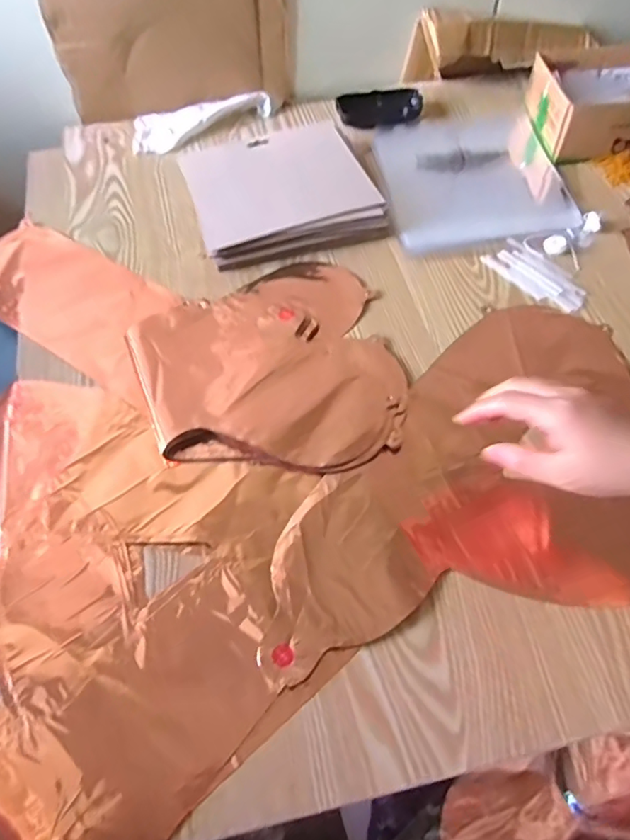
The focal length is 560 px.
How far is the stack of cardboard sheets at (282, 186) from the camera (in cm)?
63.6
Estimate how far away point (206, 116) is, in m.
0.71
